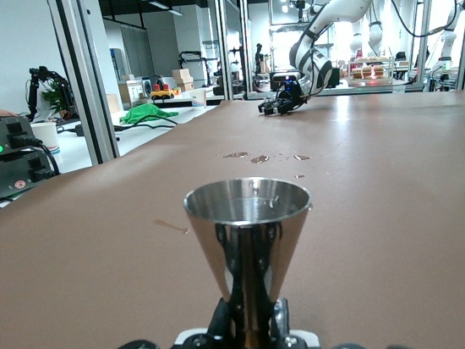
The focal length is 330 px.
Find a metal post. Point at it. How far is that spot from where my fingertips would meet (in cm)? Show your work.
Where the fingertips would meet: at (252, 328), depth ≈ 16.4 cm
Metal post: at (68, 10), depth ≈ 52.8 cm
Ahead = object depth - fingertip depth = 52.8 - 16.4 = 36.4 cm
Right of the fingertips ≈ -32.1 cm
Down from the fingertips ≈ -37.6 cm
Total distance = √(ahead² + right² + down²) = √(36.4² + (-32.1)² + (-37.6)²) = 61.4 cm
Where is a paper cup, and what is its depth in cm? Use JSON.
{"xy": [44, 130], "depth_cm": 73.0}
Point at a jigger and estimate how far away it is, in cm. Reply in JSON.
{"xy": [248, 262], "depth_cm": 11.3}
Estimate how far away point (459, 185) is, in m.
0.446
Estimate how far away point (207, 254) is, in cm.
12.0
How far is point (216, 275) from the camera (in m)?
0.125
